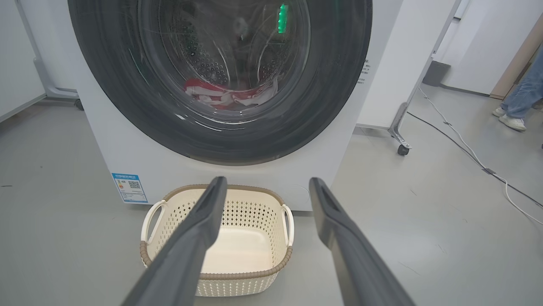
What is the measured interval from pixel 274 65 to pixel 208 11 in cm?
16.1

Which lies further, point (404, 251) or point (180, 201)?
point (404, 251)

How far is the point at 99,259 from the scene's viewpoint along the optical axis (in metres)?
0.486

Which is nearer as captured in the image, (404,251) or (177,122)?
(177,122)

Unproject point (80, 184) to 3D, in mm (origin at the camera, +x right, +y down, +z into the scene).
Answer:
(-627, 65, 656)

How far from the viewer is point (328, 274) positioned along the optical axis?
0.537m

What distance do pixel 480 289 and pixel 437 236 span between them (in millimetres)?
178

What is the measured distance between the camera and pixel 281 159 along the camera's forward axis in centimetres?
52.9

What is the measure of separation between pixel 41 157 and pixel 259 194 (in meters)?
0.850

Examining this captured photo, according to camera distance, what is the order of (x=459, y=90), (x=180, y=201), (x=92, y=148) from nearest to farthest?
(x=180, y=201) → (x=92, y=148) → (x=459, y=90)

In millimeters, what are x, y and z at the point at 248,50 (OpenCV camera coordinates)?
(-50, -244, 443)

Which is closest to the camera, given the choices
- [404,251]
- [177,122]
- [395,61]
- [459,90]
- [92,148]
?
[177,122]

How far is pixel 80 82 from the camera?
391mm

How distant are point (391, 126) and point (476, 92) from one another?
279.9cm

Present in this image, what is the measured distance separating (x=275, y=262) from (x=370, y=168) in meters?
0.698

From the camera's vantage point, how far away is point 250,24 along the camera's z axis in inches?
16.04

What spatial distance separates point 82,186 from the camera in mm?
649

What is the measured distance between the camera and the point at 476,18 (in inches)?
91.80

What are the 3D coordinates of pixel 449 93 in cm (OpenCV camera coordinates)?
(237.7, -95.3, 268.9)

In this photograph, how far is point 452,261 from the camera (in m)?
0.617

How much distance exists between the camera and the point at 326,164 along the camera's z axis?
1.799ft

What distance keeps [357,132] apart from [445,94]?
7.331ft
